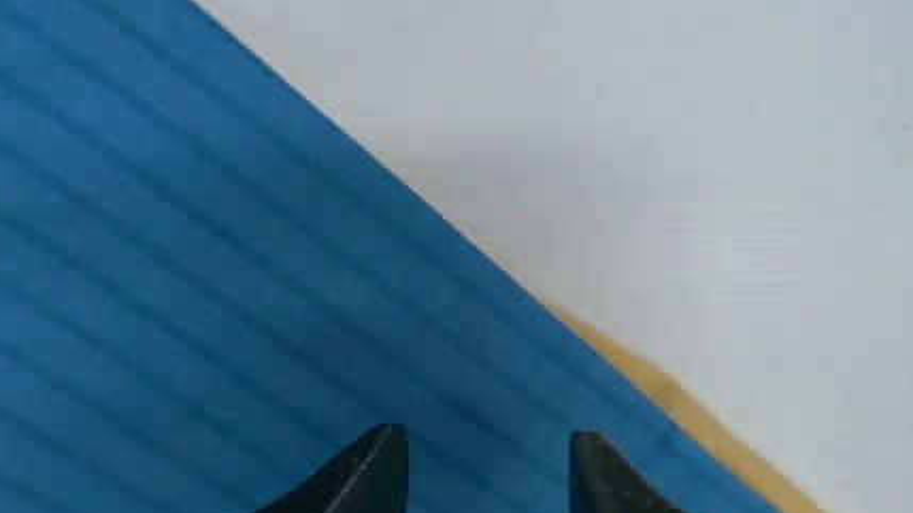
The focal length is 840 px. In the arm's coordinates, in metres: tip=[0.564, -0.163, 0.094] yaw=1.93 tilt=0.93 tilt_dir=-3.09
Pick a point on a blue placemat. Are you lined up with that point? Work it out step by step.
Blue placemat: pixel (103, 299)
Where the gripper would land if lowered vertically: (418, 423)
Gap right in the image ≈ -0.065 m
Gap up in the image ≈ 0.028 m
Image right, in the arm's axes = (cos(yaw), sin(yaw)) = (cos(1.93), sin(1.93)) = (-0.352, 0.936)
Image up, in the arm's axes = (-sin(yaw), cos(yaw)) = (-0.936, -0.352)
Move = gap right × image right + gap up × image up = -0.065 × (-0.352, 0.936) + 0.028 × (-0.936, -0.352) = (-0.003, -0.071) m
Goal = tip + move = (0.564, -0.163) + (-0.003, -0.071) = (0.561, -0.234) m
Distance to move = √((-0.003)² + (-0.071)²) = 0.071 m
Lined up (within 0.02 m)? 0.071 ≥ 0.02, so no
